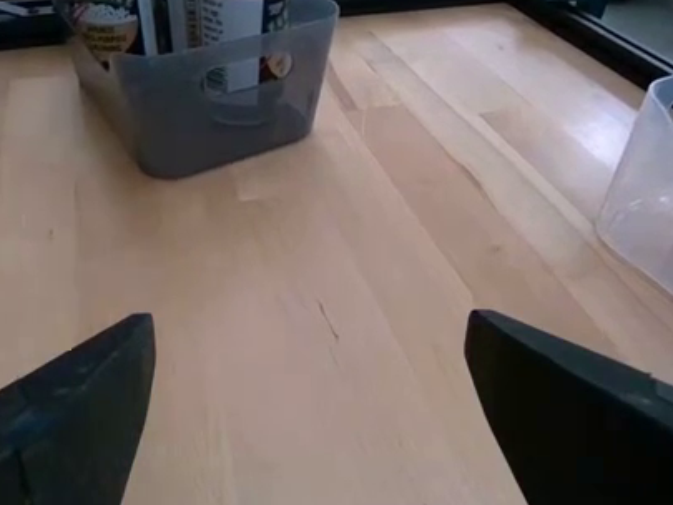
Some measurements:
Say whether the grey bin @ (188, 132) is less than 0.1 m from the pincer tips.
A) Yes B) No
B
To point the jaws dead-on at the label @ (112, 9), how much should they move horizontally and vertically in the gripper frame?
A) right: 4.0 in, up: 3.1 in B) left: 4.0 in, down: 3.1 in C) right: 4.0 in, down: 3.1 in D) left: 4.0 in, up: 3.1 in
D
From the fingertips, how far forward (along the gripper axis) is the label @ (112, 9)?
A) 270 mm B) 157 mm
A
